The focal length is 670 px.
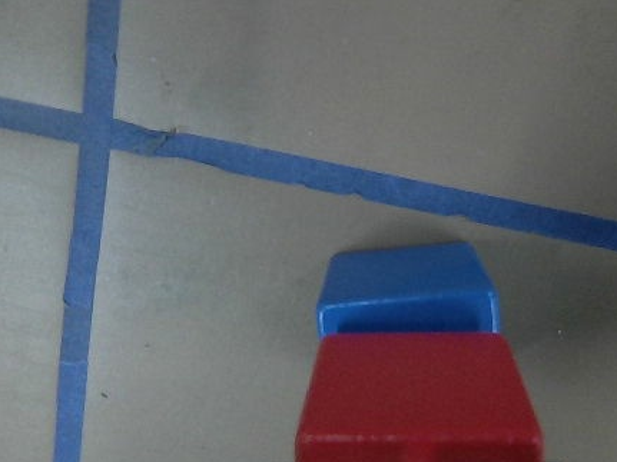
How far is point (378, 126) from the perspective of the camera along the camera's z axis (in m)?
0.21

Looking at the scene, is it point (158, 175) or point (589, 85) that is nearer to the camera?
point (589, 85)

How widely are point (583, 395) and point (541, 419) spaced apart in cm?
1.7

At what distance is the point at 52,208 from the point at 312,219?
0.09 metres

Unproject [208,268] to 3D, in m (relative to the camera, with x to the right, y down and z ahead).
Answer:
(-0.034, 0.013, 0.233)

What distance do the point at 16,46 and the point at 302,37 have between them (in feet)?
0.30

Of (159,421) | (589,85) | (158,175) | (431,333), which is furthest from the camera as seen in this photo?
(159,421)

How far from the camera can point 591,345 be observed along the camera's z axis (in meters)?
0.23

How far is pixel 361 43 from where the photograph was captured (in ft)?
0.69

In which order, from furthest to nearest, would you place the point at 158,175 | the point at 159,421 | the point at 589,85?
the point at 159,421 > the point at 158,175 > the point at 589,85

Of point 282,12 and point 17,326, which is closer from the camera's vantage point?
point 282,12

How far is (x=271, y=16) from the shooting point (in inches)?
8.29

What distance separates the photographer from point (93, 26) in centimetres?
21.7

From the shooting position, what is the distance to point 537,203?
216 mm

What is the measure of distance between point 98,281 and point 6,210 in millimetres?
38

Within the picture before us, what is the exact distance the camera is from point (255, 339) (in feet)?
0.78

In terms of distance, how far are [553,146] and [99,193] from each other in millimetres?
150

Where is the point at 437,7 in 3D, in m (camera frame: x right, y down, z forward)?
(0.040, -0.068, 0.205)

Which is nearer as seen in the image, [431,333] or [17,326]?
[431,333]

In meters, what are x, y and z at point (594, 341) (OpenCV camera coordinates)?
(0.100, 0.039, 0.225)

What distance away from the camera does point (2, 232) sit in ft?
0.78

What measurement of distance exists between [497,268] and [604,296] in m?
0.04

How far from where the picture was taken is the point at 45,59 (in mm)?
221
